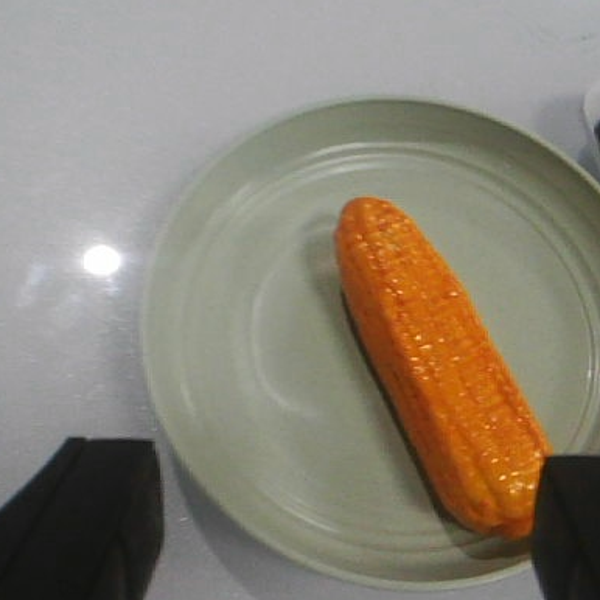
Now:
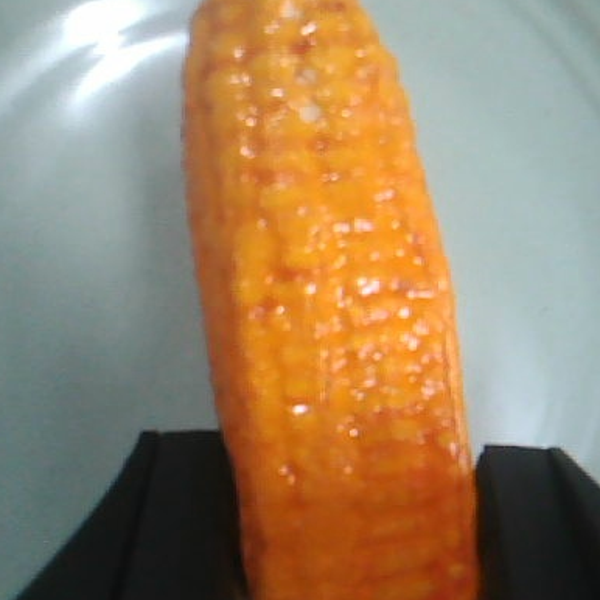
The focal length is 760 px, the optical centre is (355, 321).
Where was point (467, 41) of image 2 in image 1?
[477, 201]
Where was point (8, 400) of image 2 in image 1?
[287, 358]
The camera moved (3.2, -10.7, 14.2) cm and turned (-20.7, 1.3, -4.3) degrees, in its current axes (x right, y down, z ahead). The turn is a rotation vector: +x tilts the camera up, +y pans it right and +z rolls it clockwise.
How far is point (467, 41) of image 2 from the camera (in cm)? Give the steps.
In image 1: (477, 201)
Lens distortion: small
Corrected for the turn = (477, 201) rotated by (20.7, -1.3, 4.3) degrees = (495, -100)
Shift in y = -100 − 41 = -141 px
Pixels from centre = -100 − 321 = -421 px
Depth = (focal length × move down − pixels from centre × move ahead) / shift = (760 × (-10.7) − (-421) × 14.2) / (-141) = (-8132 − (-5978.2)) / (-141) = -2153.8 / (-141) = 15.3 cm
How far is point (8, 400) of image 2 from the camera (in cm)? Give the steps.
In image 1: (287, 358)
Lens distortion: small
Corrected for the turn = (287, 358) rotated by (20.7, -1.3, 4.3) degrees = (274, 69)
Shift in y = 69 − 400 = -331 px
Pixels from centre = 69 − 321 = -252 px
Depth = (focal length × move down − pixels from centre × move ahead) / shift = (760 × (-10.7) − (-252) × 14.2) / (-331) = (-8132 − (-3578.4)) / (-331) = -4553.6 / (-331) = 13.8 cm
